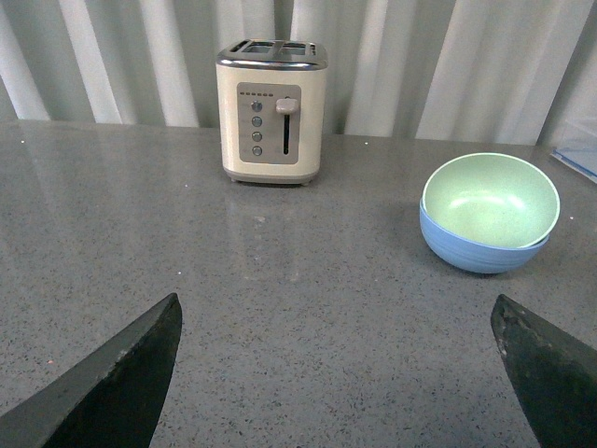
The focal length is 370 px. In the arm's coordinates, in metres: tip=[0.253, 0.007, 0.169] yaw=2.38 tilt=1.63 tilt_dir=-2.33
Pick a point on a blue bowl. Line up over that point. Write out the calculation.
Blue bowl: at (465, 254)
Spot straight below the gripper: below the picture
Offset right in the picture ≈ 0.162 m
Offset up in the picture ≈ 0.239 m
Picture right, in the arm's axes = (cos(yaw), sin(yaw)) = (cos(2.38), sin(2.38)) = (-0.724, 0.690)
Picture up, in the arm's axes = (-sin(yaw), cos(yaw)) = (-0.690, -0.724)
Move = offset right × picture right + offset up × picture up = 0.162 × (-0.724, 0.690) + 0.239 × (-0.690, -0.724) = (-0.282, -0.061) m
Goal = tip + move = (0.253, 0.007) + (-0.282, -0.061) = (-0.029, -0.054) m
Length of the move = √((-0.282)² + (-0.061)²) = 0.289 m
Lined up before moving (within 0.02 m)? 0.289 ≥ 0.02, so no
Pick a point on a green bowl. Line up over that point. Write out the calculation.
Green bowl: at (494, 200)
Spot straight below the gripper: below the picture
Offset right in the picture ≈ 0.234 m
Offset up in the picture ≈ 0.333 m
Picture right, in the arm's axes = (cos(yaw), sin(yaw)) = (cos(2.38), sin(2.38)) = (-0.724, 0.690)
Picture up, in the arm's axes = (-sin(yaw), cos(yaw)) = (-0.690, -0.724)
Move = offset right × picture right + offset up × picture up = 0.234 × (-0.724, 0.690) + 0.333 × (-0.690, -0.724) = (-0.399, -0.080) m
Goal = tip + move = (0.253, 0.007) + (-0.399, -0.080) = (-0.146, -0.073) m
Length of the move = √((-0.399)² + (-0.080)²) = 0.407 m
Lined up before moving (within 0.02 m)? 0.407 ≥ 0.02, so no
